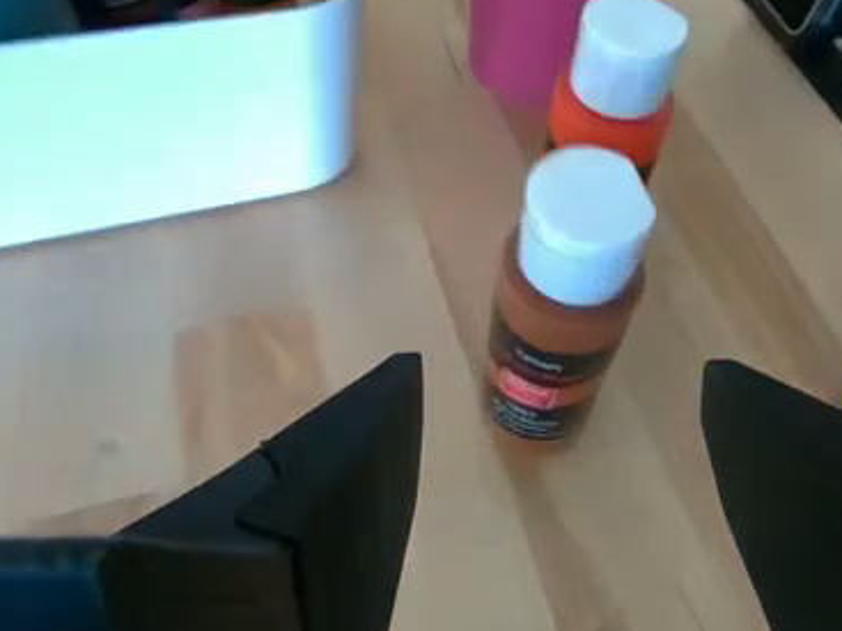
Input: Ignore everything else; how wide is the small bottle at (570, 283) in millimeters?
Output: 30 mm
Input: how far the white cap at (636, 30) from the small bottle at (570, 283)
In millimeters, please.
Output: 70 mm
